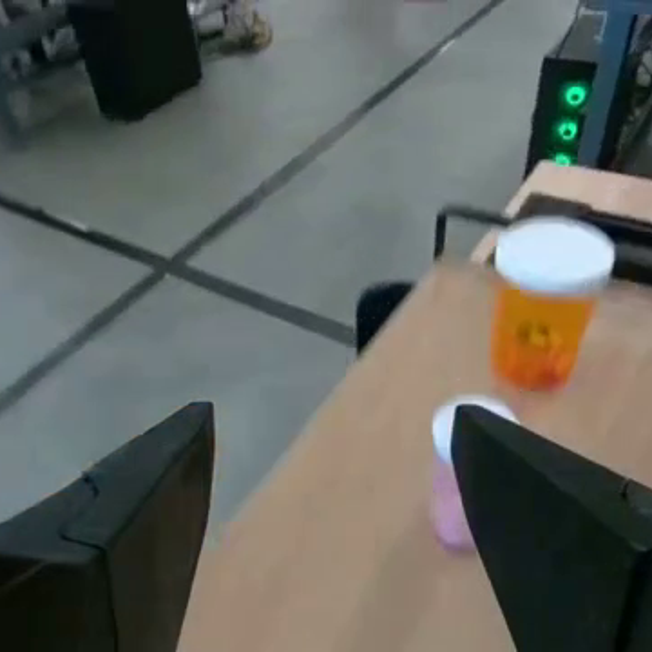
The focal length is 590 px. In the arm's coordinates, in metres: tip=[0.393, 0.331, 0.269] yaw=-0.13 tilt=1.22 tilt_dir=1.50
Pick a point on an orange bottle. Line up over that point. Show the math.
Orange bottle: pixel (544, 310)
Going straight down, the gripper lands: below the picture
Offset right in the picture ≈ 0.082 m
Offset up in the picture ≈ 0.118 m
Picture right, in the arm's axes = (cos(yaw), sin(yaw)) = (cos(-0.13), sin(-0.13)) = (0.992, -0.130)
Picture up, in the arm's axes = (-sin(yaw), cos(yaw)) = (0.130, 0.992)
Move = offset right × picture right + offset up × picture up = 0.082 × (0.992, -0.130) + 0.118 × (0.130, 0.992) = (0.097, 0.106) m
Goal = tip + move = (0.393, 0.331) + (0.097, 0.106) = (0.490, 0.437) m
Length of the move = √(0.097² + 0.106²) = 0.144 m
Lined up before the move (within 0.02 m)? 0.144 ≥ 0.02, so no
